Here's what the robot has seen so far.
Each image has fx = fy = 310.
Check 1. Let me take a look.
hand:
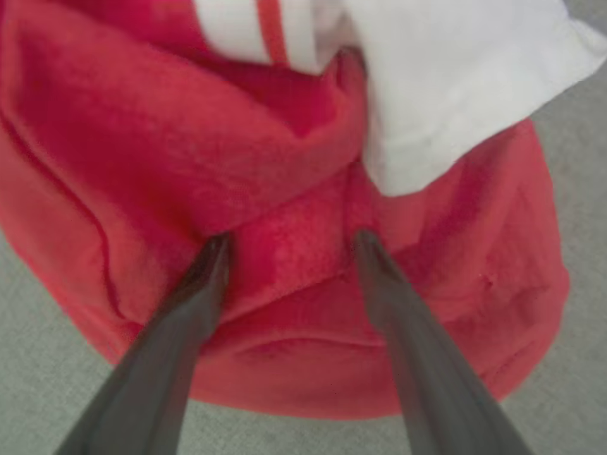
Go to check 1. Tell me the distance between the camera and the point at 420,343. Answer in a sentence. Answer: It's about 2.6 inches away.
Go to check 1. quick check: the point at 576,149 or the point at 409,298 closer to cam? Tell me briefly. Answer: the point at 409,298
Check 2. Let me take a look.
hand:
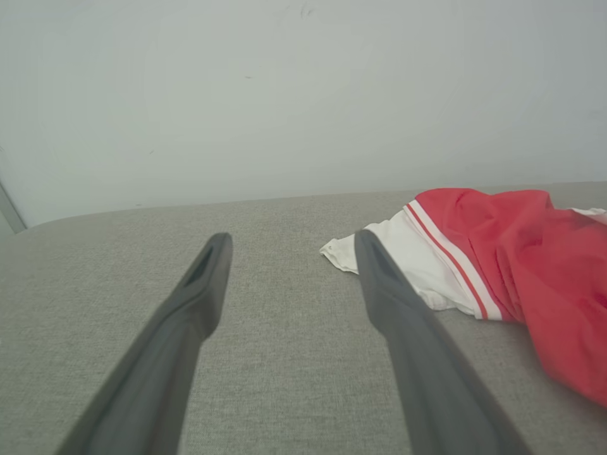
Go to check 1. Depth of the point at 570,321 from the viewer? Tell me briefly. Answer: Close to 4.8 inches.
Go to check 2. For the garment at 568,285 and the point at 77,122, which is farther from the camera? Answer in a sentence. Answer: That's the point at 77,122.
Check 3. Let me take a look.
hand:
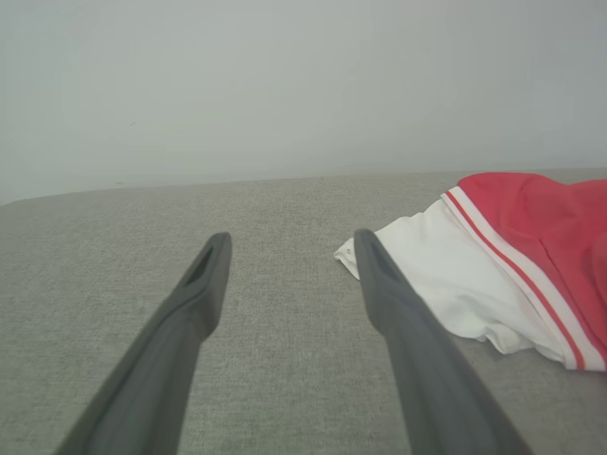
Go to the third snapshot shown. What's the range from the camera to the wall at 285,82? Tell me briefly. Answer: Roughly 18.7 inches.
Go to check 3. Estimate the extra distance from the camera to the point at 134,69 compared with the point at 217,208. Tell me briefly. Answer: 5.4 inches.
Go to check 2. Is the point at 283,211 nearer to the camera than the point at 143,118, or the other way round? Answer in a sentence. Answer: The point at 283,211 is nearer.
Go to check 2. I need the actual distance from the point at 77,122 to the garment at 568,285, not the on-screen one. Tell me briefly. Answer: About 29.9 inches, straight-line.
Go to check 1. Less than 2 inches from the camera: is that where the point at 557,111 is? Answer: no
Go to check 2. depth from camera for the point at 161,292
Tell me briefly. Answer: 11.4 inches, roughly.
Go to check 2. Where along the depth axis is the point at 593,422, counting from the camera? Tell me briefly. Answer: About 6.8 inches.
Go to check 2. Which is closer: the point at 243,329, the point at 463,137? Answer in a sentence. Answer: The point at 243,329 is closer.
